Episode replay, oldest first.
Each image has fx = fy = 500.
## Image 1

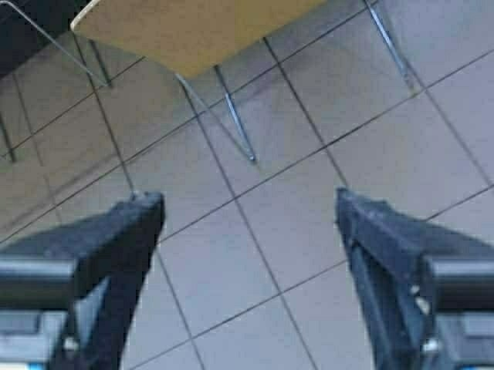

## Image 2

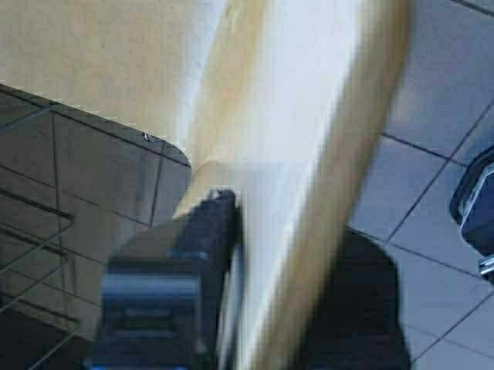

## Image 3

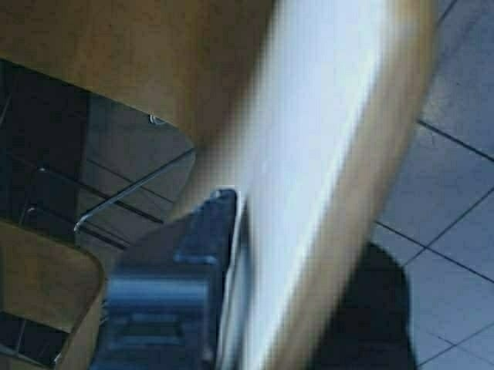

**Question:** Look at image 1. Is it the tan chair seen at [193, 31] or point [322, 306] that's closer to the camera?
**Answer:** The tan chair seen at [193, 31]

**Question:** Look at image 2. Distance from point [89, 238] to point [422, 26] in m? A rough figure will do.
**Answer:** 1.0 m

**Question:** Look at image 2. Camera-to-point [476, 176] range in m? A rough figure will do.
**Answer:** 1.0 m

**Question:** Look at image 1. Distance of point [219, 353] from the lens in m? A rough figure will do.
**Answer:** 1.3 m

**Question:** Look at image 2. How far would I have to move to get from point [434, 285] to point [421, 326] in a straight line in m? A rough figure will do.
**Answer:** 0.2 m

